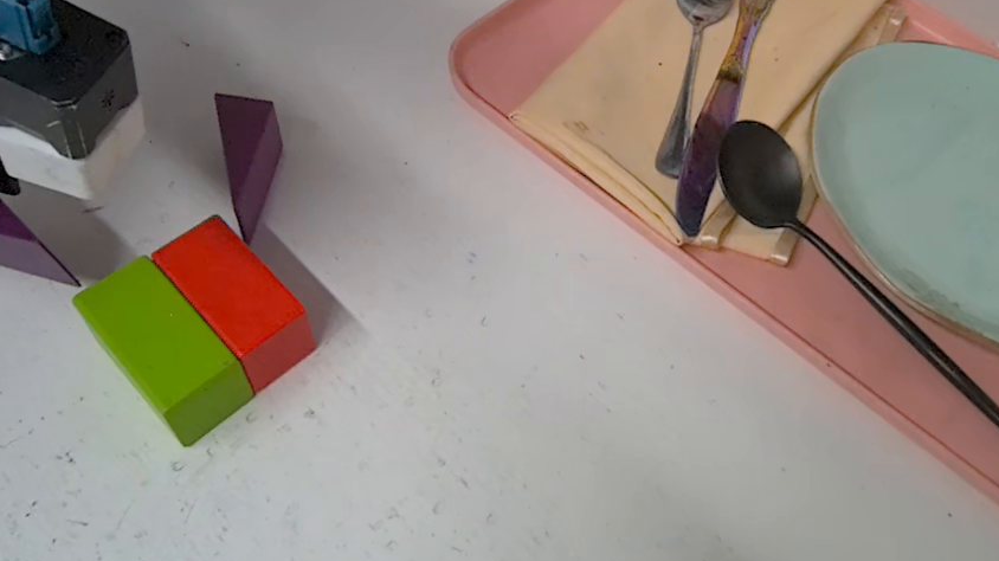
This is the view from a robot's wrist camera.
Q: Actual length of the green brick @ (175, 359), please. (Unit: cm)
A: Approximately 7 cm.
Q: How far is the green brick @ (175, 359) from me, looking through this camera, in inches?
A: Approximately 11 in.
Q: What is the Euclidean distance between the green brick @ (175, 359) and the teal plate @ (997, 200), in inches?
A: Approximately 16 in.
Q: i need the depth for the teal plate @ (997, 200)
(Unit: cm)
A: Approximately 43 cm.
